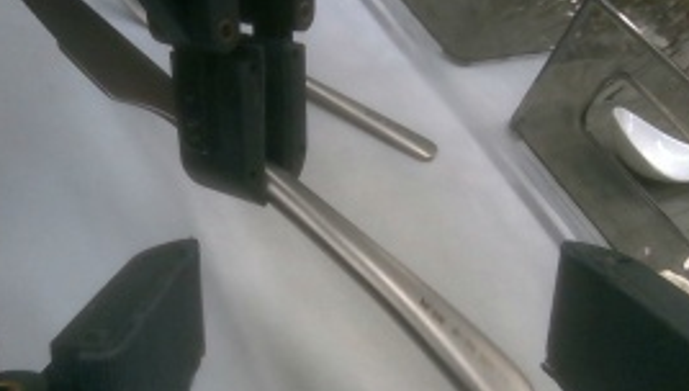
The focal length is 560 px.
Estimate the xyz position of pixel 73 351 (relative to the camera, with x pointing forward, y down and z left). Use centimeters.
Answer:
(6.3, 1.8, 3.2)

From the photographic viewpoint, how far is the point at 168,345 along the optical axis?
0.080 metres

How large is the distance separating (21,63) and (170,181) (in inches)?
3.51

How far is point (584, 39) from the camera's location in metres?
0.248

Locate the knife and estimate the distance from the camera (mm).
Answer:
(386, 276), 151 mm

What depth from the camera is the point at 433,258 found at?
22.6 cm

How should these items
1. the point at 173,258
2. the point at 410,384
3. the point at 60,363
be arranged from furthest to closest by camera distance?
1. the point at 410,384
2. the point at 173,258
3. the point at 60,363

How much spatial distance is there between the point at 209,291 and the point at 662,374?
0.481ft

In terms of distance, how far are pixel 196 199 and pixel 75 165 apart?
4.8 cm

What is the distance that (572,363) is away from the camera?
0.096 metres

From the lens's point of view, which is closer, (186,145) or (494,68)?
(186,145)

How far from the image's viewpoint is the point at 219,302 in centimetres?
18.9

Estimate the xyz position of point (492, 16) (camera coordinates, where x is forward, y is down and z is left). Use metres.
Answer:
(0.301, -0.092, -0.077)

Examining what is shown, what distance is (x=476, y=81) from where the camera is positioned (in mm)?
317

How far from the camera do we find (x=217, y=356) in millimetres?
176

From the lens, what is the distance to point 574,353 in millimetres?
95

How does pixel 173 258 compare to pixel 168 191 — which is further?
pixel 168 191

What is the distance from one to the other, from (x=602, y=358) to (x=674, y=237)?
6.59 inches
